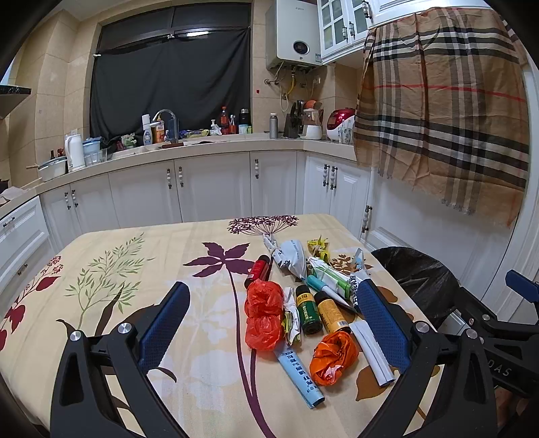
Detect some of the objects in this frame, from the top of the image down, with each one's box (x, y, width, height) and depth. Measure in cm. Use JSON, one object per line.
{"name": "red bottle", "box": [220, 106, 9, 29], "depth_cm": 152.4}
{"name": "yellow bottle", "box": [155, 116, 10, 27], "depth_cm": 135.4}
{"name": "yellow crumpled wrapper", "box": [307, 235, 23, 29], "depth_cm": 34.8}
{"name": "black trash bag", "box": [372, 247, 87, 81], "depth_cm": 40.5}
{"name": "red bottle", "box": [244, 255, 26, 34], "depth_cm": 29.8}
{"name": "teal tube", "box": [307, 275, 50, 38], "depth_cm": 28.2}
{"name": "red plastic bag", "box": [244, 279, 40, 71], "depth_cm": 21.0}
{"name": "green bottle", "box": [296, 285, 26, 50], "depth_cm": 20.8}
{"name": "yellow bottle", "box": [314, 291, 37, 42], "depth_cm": 20.8}
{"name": "white folded paper", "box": [349, 320, 46, 67], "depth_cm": 14.3}
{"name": "orange plastic bag", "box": [310, 331, 49, 54], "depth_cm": 16.5}

